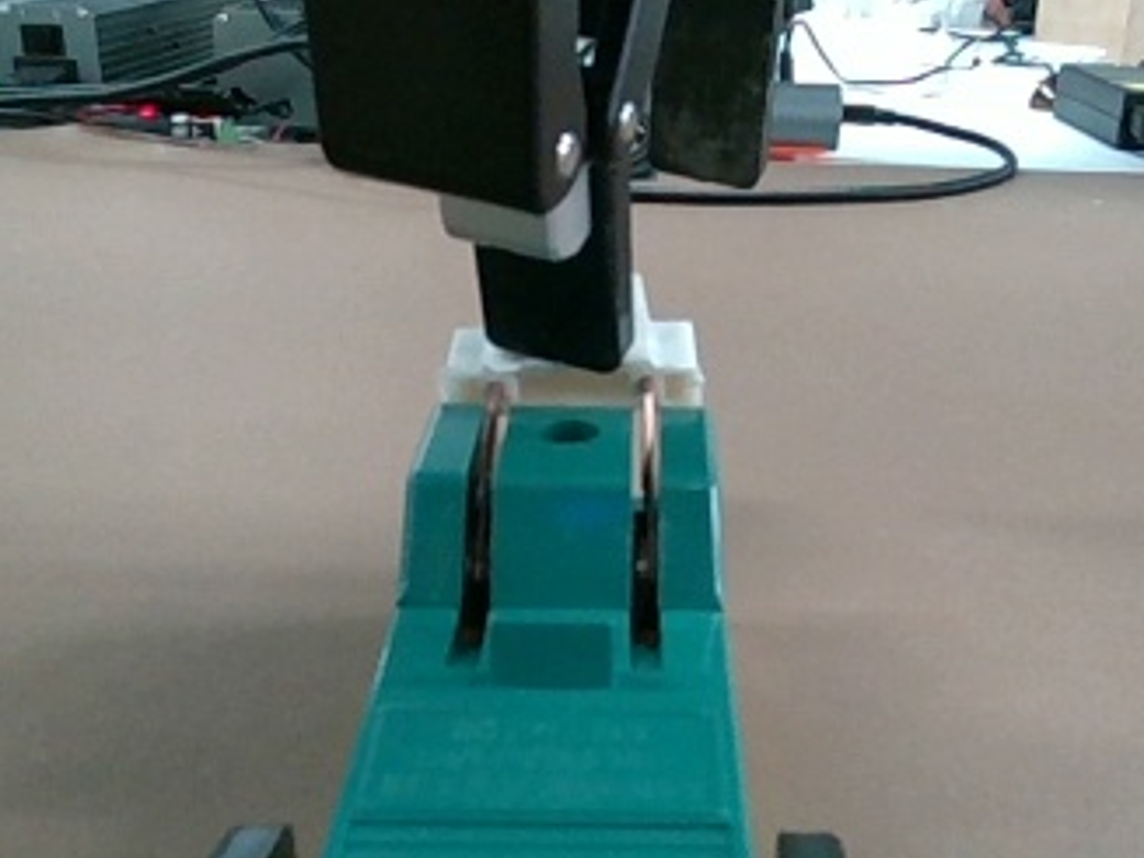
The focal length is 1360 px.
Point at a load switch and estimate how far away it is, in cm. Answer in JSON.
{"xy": [530, 782], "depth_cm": 14.3}
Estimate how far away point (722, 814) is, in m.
0.14
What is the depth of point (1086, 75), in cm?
76.4
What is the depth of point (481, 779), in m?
0.14
